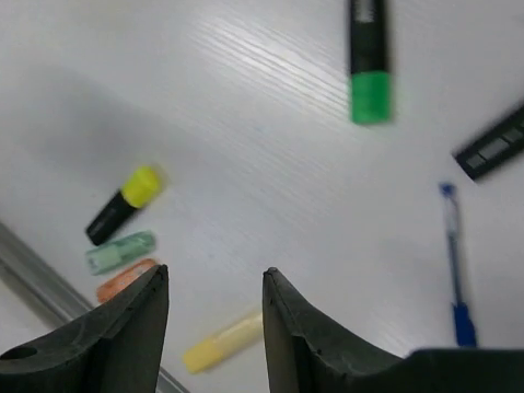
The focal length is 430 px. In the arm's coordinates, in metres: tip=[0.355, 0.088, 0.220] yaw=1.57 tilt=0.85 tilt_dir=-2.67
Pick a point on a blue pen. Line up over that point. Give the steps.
Blue pen: pixel (465, 332)
Spot straight below the gripper: (346, 213)
Error right in the picture ≈ 0.086 m
Error up in the picture ≈ -0.078 m
Picture right, in the arm's axes = (cos(yaw), sin(yaw)) = (cos(1.57), sin(1.57)) = (0.001, 1.000)
Picture up, in the arm's axes = (-sin(yaw), cos(yaw)) = (-1.000, 0.001)
Move = error right × picture right + error up × picture up = 0.086 × (0.001, 1.000) + (-0.078) × (-1.000, 0.001) = (0.078, 0.086) m
Target = tip + move = (0.355, 0.088) + (0.078, 0.086) = (0.433, 0.174) m
Distance to move = √(0.078² + 0.086²) = 0.116 m
Lined up before moving (within 0.02 m)? 0.116 ≥ 0.02, so no
